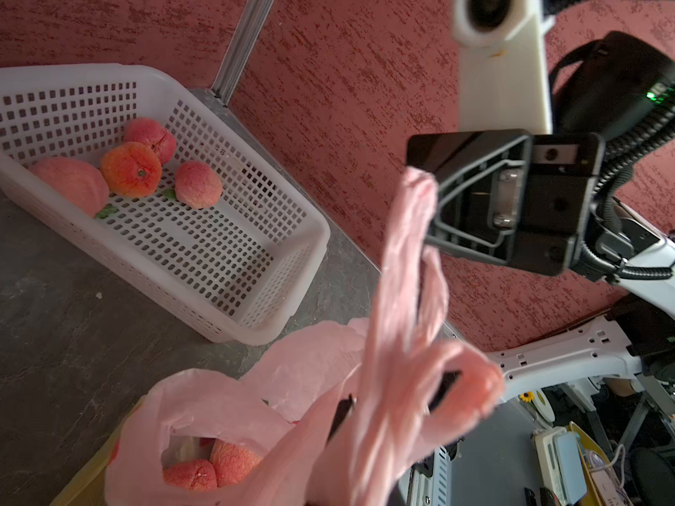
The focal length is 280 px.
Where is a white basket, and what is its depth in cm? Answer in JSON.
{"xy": [226, 262], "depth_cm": 43.6}
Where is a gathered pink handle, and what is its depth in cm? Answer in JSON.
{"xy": [389, 433], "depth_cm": 5.6}
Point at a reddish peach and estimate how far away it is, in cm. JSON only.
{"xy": [130, 164], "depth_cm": 35.5}
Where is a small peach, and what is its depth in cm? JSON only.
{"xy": [198, 183], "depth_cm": 41.2}
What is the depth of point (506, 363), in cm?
42.4
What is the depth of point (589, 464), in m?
0.928
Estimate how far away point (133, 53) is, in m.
0.483
